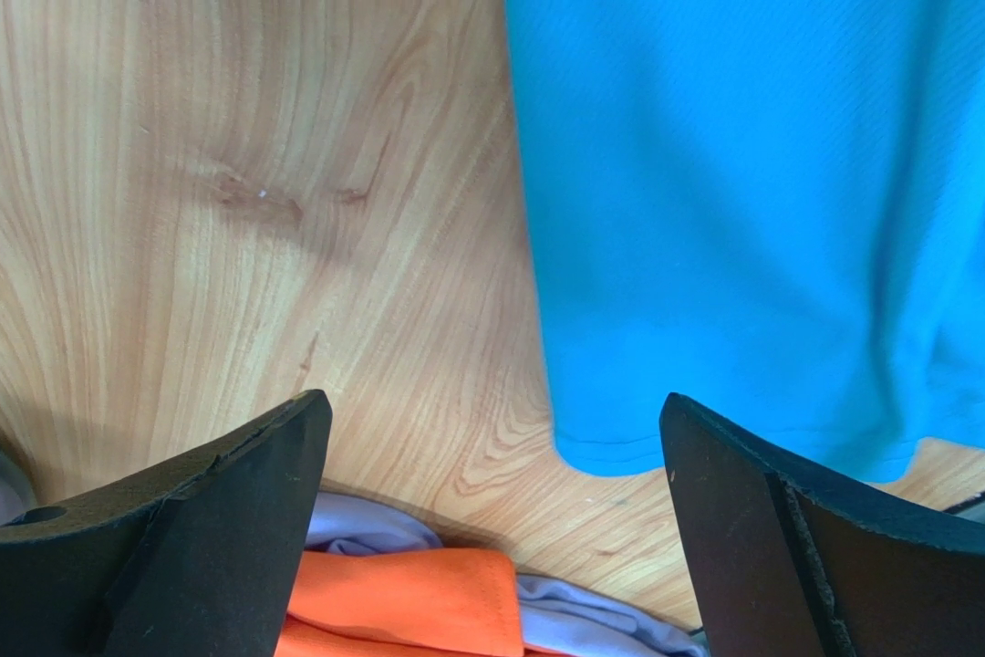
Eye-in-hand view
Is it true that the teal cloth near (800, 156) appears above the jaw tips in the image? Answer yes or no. yes
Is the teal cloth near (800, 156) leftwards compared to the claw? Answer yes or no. no
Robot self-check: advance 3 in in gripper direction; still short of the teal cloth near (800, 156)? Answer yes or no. no
